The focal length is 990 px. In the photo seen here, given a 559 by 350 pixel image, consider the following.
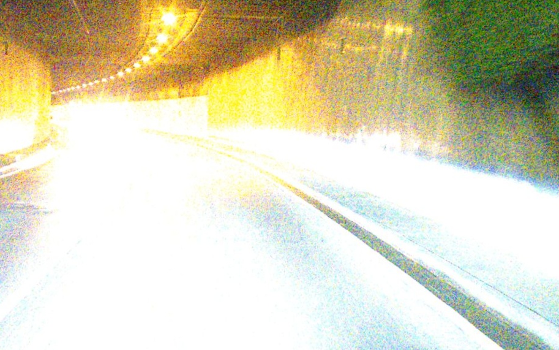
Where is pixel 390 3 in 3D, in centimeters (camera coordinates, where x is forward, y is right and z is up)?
(1802, 204, 300)

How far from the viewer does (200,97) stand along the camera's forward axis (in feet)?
211

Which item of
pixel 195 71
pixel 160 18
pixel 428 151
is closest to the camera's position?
pixel 428 151

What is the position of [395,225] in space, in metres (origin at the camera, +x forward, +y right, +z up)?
(13.99, 1.63, -0.67)

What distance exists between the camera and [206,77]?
204 feet

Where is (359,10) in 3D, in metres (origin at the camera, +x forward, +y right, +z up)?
(21.35, 1.73, 3.40)

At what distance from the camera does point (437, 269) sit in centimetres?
1027

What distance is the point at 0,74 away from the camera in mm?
31782

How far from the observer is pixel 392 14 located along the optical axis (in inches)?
706

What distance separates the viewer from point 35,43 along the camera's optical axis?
4215cm

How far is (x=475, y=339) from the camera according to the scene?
7.27 metres

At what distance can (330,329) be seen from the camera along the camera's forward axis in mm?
7495

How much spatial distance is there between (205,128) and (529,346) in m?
55.5

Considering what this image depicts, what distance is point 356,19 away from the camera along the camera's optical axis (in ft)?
70.5

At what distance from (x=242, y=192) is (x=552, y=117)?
1214 centimetres

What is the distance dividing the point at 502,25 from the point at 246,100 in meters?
35.7

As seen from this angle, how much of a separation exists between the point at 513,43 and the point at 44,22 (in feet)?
98.6

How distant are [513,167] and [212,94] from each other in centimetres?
4842

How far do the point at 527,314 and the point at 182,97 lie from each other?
67845 mm

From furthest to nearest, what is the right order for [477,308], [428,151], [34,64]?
[34,64], [428,151], [477,308]

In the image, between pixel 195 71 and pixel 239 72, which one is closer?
pixel 239 72

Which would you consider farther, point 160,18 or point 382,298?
point 160,18
